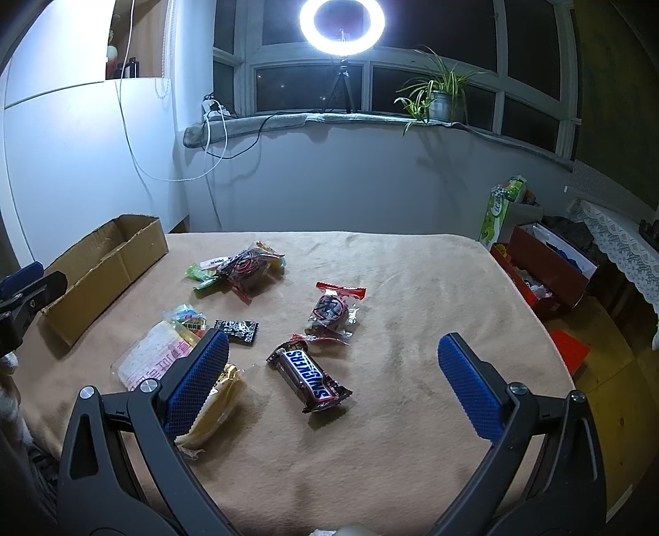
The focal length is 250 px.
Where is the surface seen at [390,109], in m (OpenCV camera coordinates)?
(0.349, -0.883, 1.272)

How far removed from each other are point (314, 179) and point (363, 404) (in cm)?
69.9

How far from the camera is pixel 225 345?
101 mm

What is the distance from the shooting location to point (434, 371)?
20.8cm

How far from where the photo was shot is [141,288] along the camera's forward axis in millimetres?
296

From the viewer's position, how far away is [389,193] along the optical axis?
30.96 inches

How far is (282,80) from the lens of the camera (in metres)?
1.203

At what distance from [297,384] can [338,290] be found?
0.119 meters

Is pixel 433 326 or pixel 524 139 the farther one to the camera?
pixel 524 139

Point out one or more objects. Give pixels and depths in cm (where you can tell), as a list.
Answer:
- red-ended clear packet [333, 309]
- blanket-covered table [412, 289]: 31.1 cm
- small black sachet [236, 330]: 24.3 cm

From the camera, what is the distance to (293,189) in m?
0.789

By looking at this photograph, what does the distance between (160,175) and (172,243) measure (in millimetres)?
422

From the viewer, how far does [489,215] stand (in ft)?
2.580

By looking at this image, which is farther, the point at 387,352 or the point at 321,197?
the point at 321,197

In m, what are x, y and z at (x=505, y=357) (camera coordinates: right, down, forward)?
(0.185, 0.102, 0.209)

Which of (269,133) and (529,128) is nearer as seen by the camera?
(269,133)

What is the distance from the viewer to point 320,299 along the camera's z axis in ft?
0.848

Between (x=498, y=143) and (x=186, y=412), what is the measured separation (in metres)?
0.970
